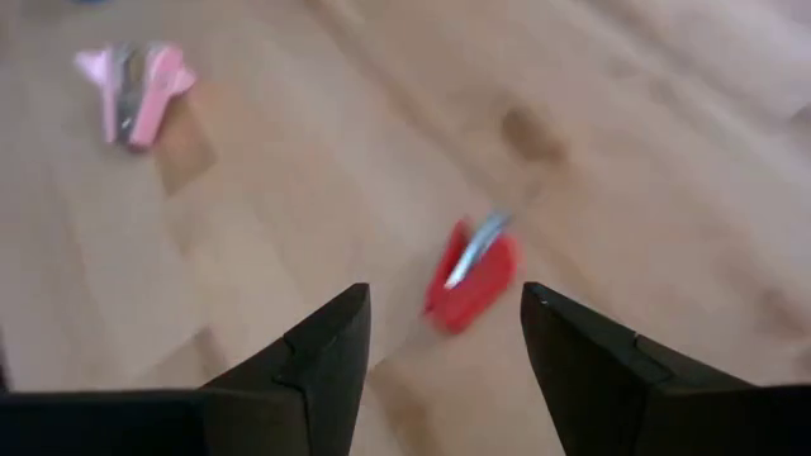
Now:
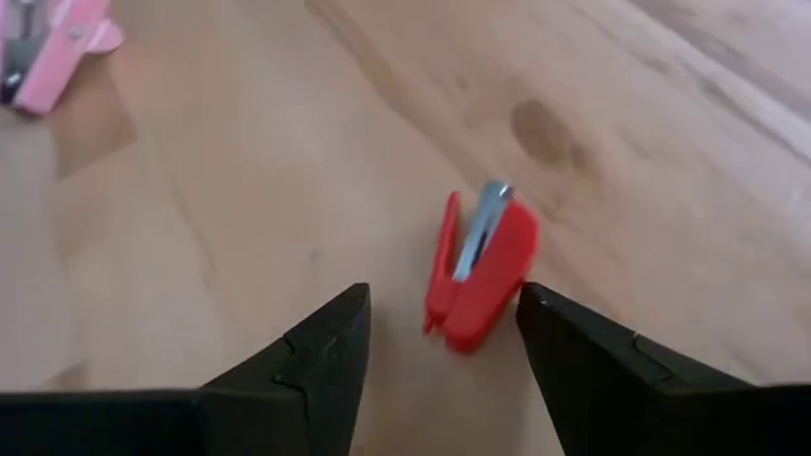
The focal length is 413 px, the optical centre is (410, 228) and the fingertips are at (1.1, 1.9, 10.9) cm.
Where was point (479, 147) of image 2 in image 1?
[476, 149]
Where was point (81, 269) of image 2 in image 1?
[195, 260]
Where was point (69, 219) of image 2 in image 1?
[179, 225]
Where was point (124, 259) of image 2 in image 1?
[224, 251]
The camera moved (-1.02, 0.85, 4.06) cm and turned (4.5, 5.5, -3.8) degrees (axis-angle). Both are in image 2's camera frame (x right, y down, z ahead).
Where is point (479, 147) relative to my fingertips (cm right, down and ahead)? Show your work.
Match in image 1: (476, 149)
Lens distortion: small
Corrected for the turn = (476, 149) rotated by (-4.5, -5.5, 3.8) degrees = (439, 186)
Disparity in x = 439 - 479 = -40 px
Pixels from centre = 439 - 410 = 29 px
Depth = (focal length × move right - pixels from centre × move ahead) / disparity = (413 × (-1.02) - 29 × 4.06) / (-40) = (-421.26 - 117.74) / (-40) = -539 / (-40) = 13.5 cm
Right of the camera = (x - centre x) × depth / focal length = (479 - 410) × 13.5 / 413 = 2.3 cm
Down from the camera = (y - centre y) × depth / focal length = (147 - 228) × 13.5 / 413 = -2.6 cm
Offset = (right, down, depth) - fingertips = (2.3, -2.6, 13.5) - (1.1, 1.9, 10.9) = (1.2, -4.5, 2.6) cm
Would closing now pinch that exact spot? no
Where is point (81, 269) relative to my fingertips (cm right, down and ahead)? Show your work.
Match in image 1: (195, 260)
Lens distortion: small
Corrected for the turn = (195, 260) rotated by (-4.5, -5.5, 3.8) degrees = (137, 279)
Disparity in x = 137 - 81 = 56 px
Pixels from centre = 137 - 410 = -273 px
Depth = (focal length × move right - pixels from centre × move ahead) / disparity = (413 × (-1.02) - (-273) × 4.06) / 56 = (-421.26 - (-1108.38)) / 56 = 687.12 / 56 = 12.3 cm
Right of the camera = (x - centre x) × depth / focal length = (81 - 410) × 12.3 / 413 = -9.8 cm
Down from the camera = (y - centre y) × depth / focal length = (269 - 228) × 12.3 / 413 = 1.2 cm
Offset = (right, down, depth) - fingertips = (-9.8, 1.2, 12.3) - (1.1, 1.9, 10.9) = (-10.9, -0.7, 1.4) cm
Would closing now pinch that exact spot? no
